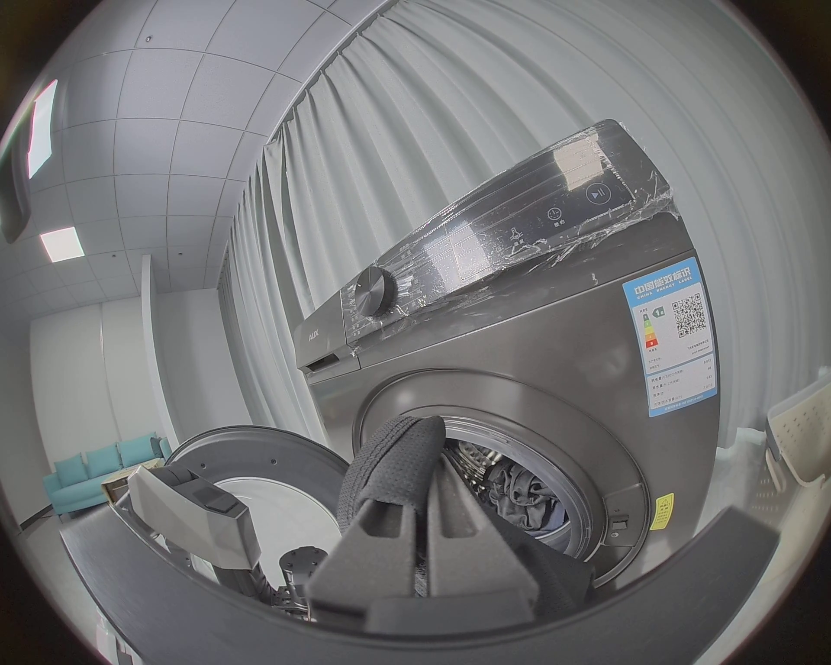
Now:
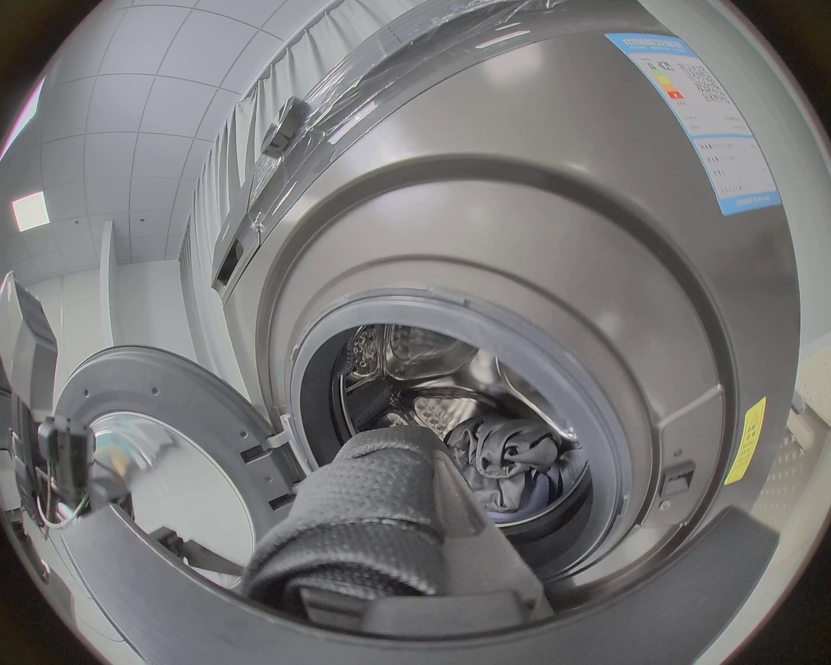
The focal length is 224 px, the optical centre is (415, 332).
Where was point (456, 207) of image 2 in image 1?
[505, 397]
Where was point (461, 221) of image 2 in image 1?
[508, 404]
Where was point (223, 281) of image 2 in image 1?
[312, 368]
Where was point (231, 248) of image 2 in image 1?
[327, 356]
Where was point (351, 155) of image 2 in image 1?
[439, 346]
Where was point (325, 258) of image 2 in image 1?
[420, 395]
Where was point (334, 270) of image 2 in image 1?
[426, 403]
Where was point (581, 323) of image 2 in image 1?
[563, 454]
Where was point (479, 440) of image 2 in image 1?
[512, 477]
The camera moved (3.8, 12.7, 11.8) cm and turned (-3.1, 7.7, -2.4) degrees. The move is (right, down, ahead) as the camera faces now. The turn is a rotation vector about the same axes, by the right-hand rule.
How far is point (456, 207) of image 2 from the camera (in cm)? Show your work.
Same point in image 1: (505, 397)
Lens distortion: too large to triangulate
Estimated depth ~ 11.3 cm
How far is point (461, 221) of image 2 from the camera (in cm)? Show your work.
Same point in image 1: (508, 404)
Lens distortion: too large to triangulate
Estimated depth ~ 11.5 cm
